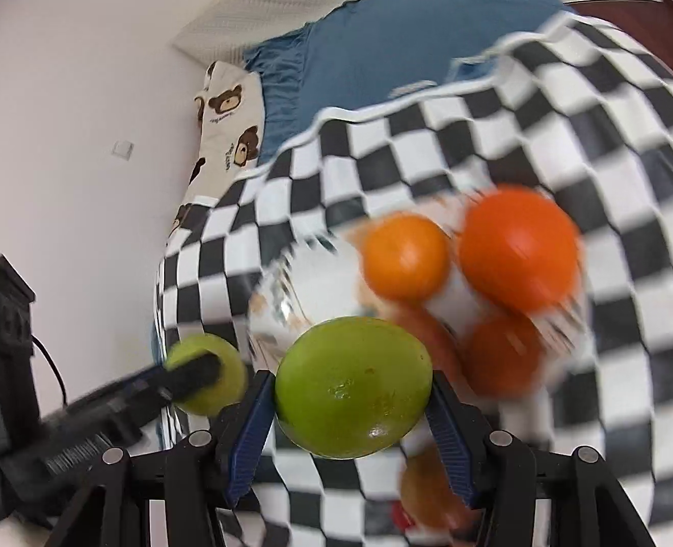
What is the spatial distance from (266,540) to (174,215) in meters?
1.211

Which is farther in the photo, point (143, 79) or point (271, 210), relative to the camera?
point (143, 79)

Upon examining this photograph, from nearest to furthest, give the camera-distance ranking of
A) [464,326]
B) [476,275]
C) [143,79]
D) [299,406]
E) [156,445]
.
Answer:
[299,406], [476,275], [464,326], [156,445], [143,79]

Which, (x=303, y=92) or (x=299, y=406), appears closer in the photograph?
(x=299, y=406)

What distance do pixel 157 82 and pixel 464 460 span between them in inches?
66.27

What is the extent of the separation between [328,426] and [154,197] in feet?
4.223

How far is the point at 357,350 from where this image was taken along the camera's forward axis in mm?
100

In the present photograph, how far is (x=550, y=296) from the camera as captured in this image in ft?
0.480

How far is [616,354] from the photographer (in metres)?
0.138

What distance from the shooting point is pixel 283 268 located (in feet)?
0.921

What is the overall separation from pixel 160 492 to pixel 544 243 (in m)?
0.193

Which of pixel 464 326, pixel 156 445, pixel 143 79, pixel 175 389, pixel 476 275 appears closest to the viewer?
pixel 175 389

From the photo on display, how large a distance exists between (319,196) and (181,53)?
167.9 cm

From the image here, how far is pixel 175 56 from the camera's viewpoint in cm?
119.6

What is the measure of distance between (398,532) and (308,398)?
18.9 centimetres

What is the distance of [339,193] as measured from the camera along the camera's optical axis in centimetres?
26.8

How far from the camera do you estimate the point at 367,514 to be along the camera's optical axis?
0.198 m

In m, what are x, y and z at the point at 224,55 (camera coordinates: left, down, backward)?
(0.595, -1.150, -1.286)

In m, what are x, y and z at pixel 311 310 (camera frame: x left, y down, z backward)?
(0.022, 0.032, -0.273)

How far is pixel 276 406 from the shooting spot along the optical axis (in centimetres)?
10.7

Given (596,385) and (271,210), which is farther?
(271,210)

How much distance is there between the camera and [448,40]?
0.665 metres

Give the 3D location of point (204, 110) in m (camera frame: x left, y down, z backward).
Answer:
(0.581, -0.717, -1.158)
